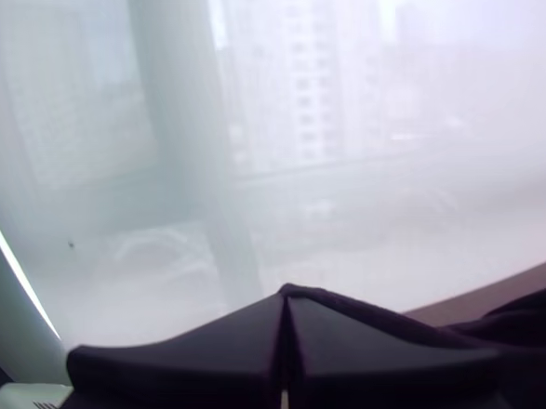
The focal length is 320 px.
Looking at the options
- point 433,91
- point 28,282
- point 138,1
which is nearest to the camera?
point 138,1

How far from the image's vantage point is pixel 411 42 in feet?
1.519

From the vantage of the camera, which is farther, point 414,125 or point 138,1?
point 414,125

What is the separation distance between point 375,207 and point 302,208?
0.143m

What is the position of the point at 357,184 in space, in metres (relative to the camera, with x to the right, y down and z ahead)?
(0.155, -0.037, 0.574)

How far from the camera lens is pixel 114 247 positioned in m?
0.597

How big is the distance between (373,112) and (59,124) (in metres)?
0.559

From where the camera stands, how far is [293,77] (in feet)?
1.592

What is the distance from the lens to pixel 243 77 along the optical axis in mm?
480

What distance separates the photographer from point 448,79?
0.492 m

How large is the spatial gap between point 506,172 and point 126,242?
830mm

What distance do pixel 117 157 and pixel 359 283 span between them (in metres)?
0.558

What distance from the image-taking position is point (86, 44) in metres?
0.419

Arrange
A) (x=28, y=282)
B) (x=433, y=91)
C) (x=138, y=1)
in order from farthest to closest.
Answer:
(x=28, y=282), (x=433, y=91), (x=138, y=1)

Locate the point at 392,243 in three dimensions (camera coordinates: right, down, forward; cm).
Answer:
(25.2, 8.0, 64.0)

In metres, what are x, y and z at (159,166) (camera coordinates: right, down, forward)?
(-0.198, -0.067, 0.533)

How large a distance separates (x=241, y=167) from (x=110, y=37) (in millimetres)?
323

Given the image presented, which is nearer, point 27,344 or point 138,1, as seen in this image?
point 138,1

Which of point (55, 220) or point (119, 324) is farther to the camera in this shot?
point (119, 324)

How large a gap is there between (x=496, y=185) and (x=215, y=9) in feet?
2.169

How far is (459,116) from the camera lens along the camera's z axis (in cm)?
52.4

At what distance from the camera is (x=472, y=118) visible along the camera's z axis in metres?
0.525

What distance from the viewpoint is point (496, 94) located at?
1.648ft
